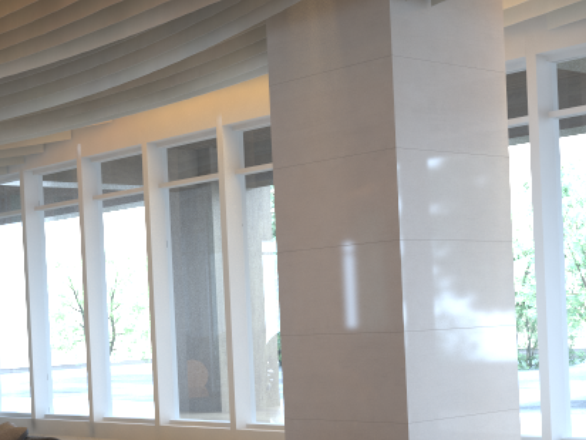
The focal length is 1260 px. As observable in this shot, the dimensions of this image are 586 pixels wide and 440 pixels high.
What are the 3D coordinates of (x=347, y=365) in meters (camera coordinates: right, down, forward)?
(0.39, 1.03, 8.95)

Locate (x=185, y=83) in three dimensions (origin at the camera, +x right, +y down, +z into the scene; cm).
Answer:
(-100, -125, 1184)

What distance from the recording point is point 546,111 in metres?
10.9

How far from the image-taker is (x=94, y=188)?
15.9 m

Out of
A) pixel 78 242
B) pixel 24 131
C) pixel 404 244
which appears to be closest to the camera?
pixel 404 244

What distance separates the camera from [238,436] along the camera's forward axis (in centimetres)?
1354

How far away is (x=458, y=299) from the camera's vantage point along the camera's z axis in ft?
29.5

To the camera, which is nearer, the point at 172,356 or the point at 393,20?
the point at 393,20

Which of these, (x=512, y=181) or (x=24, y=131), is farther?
(x=24, y=131)

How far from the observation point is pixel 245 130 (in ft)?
45.6

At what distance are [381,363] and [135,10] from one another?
10.0 ft

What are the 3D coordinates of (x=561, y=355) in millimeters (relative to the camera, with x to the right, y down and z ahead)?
(2290, 1156, 10761)

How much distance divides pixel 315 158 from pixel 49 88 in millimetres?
3793

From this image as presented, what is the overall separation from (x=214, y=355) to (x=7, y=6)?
18.0ft

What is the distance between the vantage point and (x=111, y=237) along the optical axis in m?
15.7

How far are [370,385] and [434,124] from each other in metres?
1.88

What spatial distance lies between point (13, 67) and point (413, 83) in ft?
11.8

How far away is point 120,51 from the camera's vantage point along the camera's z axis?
1089 centimetres

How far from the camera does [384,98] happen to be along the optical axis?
8752mm

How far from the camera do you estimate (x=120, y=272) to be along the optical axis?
613 inches

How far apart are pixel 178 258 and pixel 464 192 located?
20.3 ft

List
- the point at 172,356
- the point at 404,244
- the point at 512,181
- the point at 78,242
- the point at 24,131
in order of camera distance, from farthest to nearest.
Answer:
the point at 78,242 → the point at 172,356 → the point at 24,131 → the point at 512,181 → the point at 404,244
